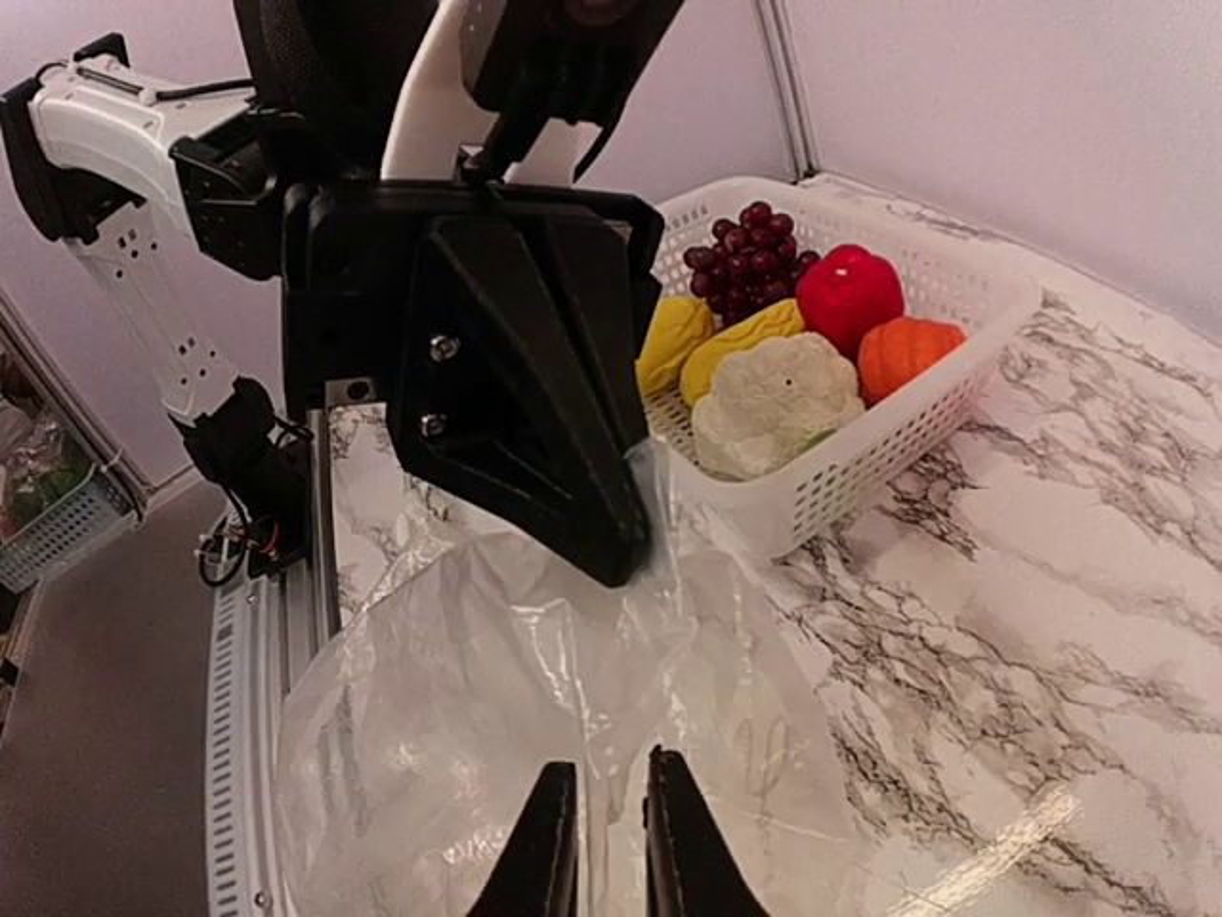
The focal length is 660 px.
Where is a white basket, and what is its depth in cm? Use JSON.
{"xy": [957, 285], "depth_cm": 39.0}
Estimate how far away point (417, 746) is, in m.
0.354
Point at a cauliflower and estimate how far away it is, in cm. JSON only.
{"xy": [783, 392], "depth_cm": 38.3}
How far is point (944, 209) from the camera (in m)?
0.644
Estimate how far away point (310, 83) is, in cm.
16.3
